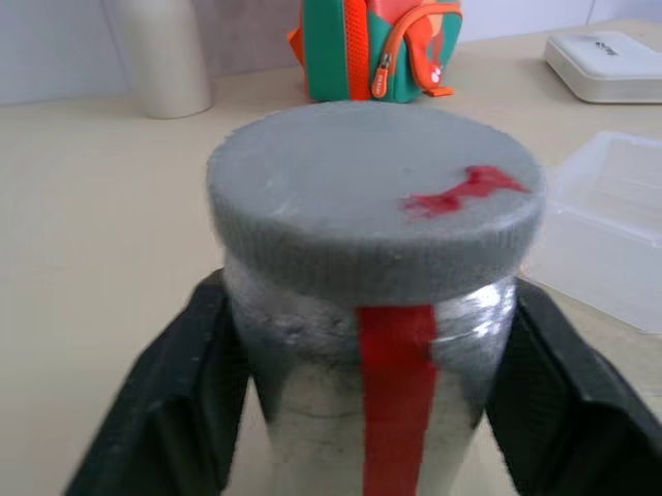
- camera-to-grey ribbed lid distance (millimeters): 58
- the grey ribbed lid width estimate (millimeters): 45
